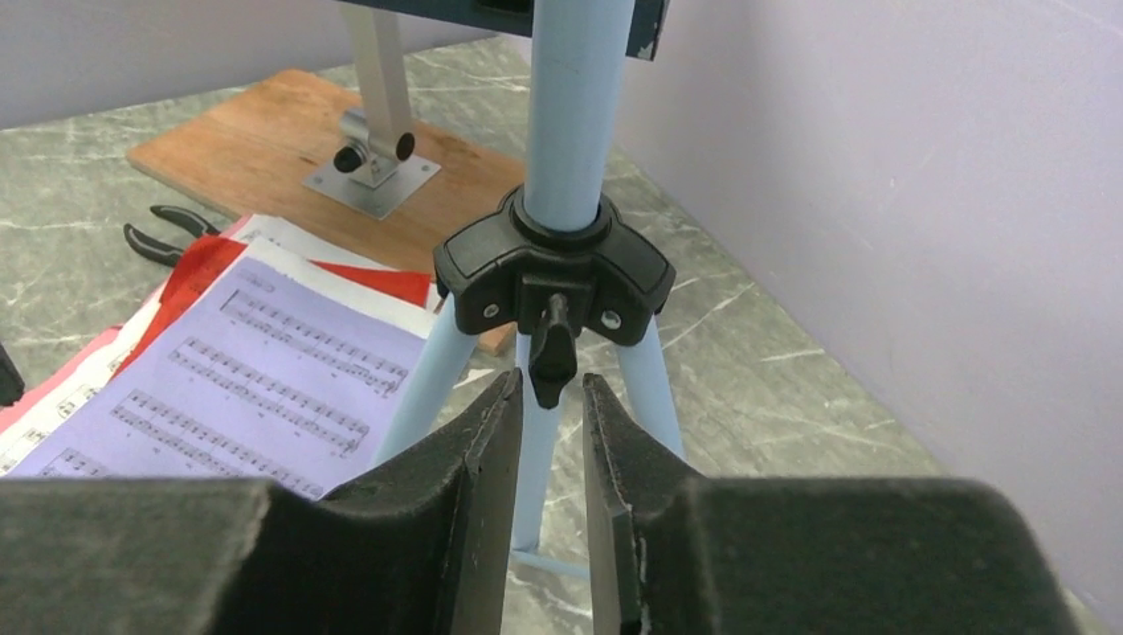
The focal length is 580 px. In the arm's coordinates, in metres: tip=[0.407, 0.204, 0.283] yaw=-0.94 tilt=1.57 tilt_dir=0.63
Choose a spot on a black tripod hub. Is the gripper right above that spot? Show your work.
Black tripod hub: at (554, 265)
Spot straight below the gripper: (549, 386)
Error right in the image ≈ -0.001 m
Error up in the image ≈ 0.024 m
Image right, in the arm's axes = (cos(yaw), sin(yaw)) = (cos(-0.94), sin(-0.94)) = (0.590, -0.808)
Image up, in the arm's axes = (-sin(yaw), cos(yaw)) = (0.808, 0.590)
Move = error right × image right + error up × image up = -0.001 × (0.590, -0.808) + 0.024 × (0.808, 0.590) = (0.019, 0.015) m
Goal = tip + move = (0.407, 0.204) + (0.019, 0.015) = (0.426, 0.219) m
Length of the move = √(0.019² + 0.015²) = 0.024 m
Lined up (within 0.02 m)? 0.024 ≥ 0.02, so no
